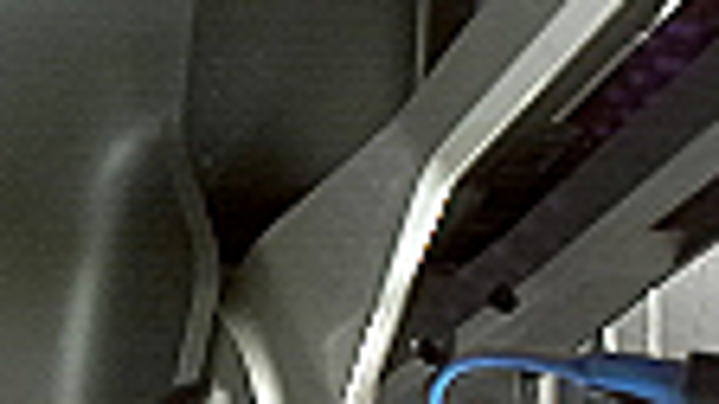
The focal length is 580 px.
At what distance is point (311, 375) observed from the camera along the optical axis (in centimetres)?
20.1

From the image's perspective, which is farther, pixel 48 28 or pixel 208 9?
pixel 208 9

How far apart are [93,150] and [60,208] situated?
26 millimetres

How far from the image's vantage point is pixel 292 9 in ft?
1.026

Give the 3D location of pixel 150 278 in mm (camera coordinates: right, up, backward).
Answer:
(-83, -31, -220)

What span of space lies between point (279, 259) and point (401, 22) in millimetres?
215

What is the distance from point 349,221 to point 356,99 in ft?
0.579

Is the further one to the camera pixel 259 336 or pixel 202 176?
pixel 202 176

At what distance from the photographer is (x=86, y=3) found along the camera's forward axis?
21.0 centimetres

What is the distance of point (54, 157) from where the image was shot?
0.209 m

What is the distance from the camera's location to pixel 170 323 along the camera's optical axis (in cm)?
21.7

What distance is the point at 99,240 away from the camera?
0.730ft

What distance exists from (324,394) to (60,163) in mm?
132

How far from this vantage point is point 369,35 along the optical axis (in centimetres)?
35.3

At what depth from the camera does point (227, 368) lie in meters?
0.222

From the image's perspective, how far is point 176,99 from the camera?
23.9 cm

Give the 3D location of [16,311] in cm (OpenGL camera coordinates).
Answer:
(-13.3, -4.3, -20.9)

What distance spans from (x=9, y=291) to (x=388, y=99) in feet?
0.811

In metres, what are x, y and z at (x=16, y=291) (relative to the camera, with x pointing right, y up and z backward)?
(-0.132, -0.035, -0.208)

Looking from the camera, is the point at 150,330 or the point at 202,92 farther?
the point at 202,92

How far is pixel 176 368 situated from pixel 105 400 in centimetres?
4.1
